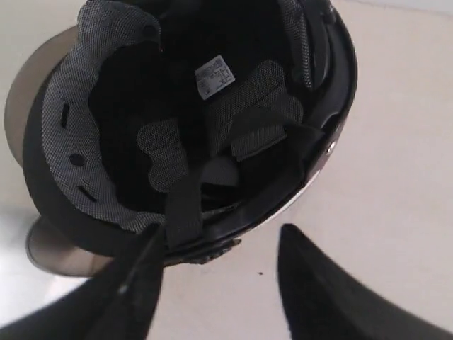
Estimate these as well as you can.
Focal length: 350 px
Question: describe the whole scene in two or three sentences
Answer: a black helmet lies with its open side up on a pale, slightly pinkish surface, showing dark padding with grey mesh and a small white label inside. a dark strap hangs across the opening, and rounded brownish shapes show along its left side. two blurry dark gripper fingers reach in from the bottom edge.

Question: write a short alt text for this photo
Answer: an upside-down black helmet with grey mesh padding lies on a pale surface in front of two dark gripper fingers.

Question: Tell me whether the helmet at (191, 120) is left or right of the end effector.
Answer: Looks like left.

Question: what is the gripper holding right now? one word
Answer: nothing

